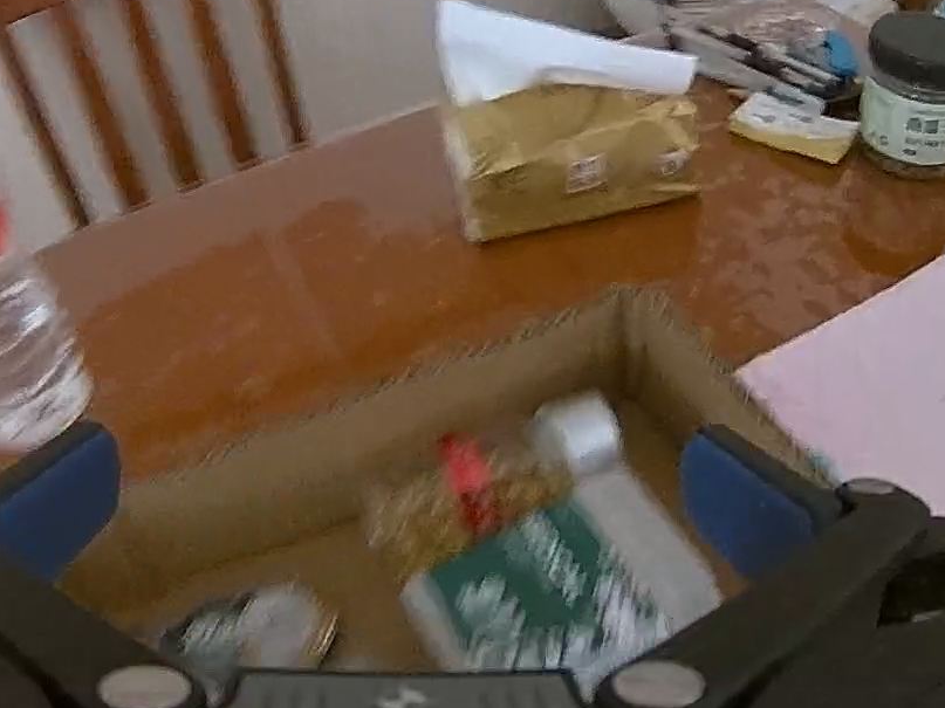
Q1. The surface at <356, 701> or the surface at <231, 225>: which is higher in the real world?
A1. The surface at <356, 701>.

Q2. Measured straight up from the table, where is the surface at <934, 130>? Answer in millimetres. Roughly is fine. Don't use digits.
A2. Thirty-seven millimetres.

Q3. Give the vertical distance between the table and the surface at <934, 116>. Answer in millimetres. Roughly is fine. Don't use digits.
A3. Forty-seven millimetres.

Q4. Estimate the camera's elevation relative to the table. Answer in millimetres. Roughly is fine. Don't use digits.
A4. Two hundred eighty-eight millimetres.

